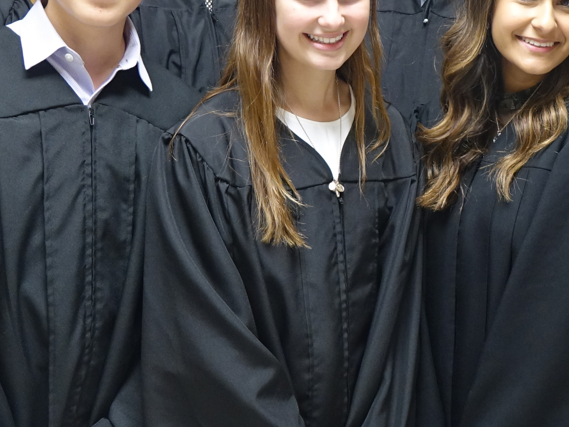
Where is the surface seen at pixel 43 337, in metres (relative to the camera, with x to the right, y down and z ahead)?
(-0.40, 0.20, 1.92)

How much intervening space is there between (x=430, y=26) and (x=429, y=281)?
79 centimetres

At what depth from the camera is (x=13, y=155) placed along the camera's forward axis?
1888 mm

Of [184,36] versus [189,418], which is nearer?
[189,418]

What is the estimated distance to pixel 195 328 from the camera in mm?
1839

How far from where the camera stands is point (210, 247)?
1.86 m

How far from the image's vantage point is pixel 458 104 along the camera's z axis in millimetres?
2172

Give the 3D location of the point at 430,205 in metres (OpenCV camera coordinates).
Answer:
(0.27, -0.02, 2.05)

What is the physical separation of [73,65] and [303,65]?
0.41m

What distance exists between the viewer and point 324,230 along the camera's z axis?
6.33 ft

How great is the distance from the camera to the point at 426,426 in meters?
2.05

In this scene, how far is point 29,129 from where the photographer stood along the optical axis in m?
1.91

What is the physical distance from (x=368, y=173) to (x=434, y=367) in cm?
39

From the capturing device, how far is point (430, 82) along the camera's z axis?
2564 millimetres

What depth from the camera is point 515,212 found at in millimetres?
2020

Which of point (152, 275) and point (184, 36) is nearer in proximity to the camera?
point (152, 275)

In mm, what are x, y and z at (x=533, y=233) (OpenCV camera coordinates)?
(450, 36, 1985)

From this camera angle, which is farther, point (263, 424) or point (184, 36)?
point (184, 36)

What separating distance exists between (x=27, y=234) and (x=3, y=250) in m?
0.05

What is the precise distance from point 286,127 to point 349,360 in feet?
1.39

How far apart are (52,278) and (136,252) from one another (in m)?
0.15
